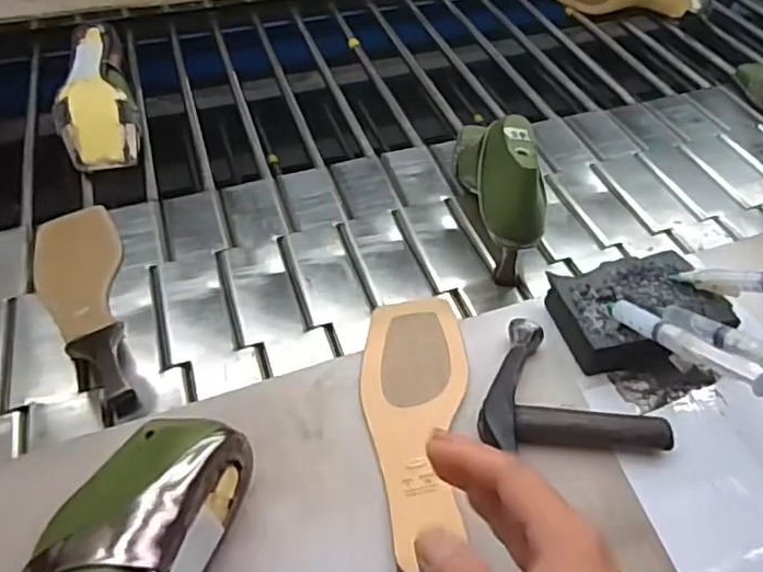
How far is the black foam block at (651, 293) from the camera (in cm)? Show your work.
Edges: (561, 336), (727, 299)
Physical size parallel to the image plane ≈ 13.9 cm
Apparent size = √((727 - 561)² + (336 - 299)²) = 170 px
Focal length ≈ 670 px
Distance from the camera = focal length × physical size / apparent size = 670 × 13.9 / 170 = 54.8 cm
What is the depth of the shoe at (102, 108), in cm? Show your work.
Edges: (81, 26), (117, 169)
Physical size parallel to the image plane ≈ 18.1 cm
Apparent size = √((117 - 81)² + (169 - 26)²) = 147 px
Distance from the camera = focal length × physical size / apparent size = 670 × 18.1 / 147 = 82.5 cm
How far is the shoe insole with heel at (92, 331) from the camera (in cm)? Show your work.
Edges: (82, 209), (109, 425)
Physical size parallel to the image plane ≈ 19.9 cm
Apparent size = √((109 - 82)² + (425 - 209)²) = 218 px
Distance from the camera = focal length × physical size / apparent size = 670 × 19.9 / 218 = 61.2 cm
